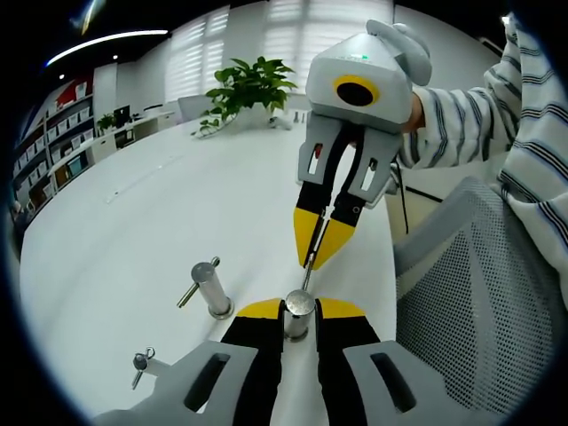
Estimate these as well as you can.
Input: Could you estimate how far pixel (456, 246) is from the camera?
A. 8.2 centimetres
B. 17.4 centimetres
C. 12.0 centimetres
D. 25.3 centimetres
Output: B.
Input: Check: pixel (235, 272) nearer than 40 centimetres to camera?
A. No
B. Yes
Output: B.
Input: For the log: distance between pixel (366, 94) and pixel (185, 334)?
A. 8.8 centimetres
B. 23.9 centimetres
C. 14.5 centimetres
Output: B.
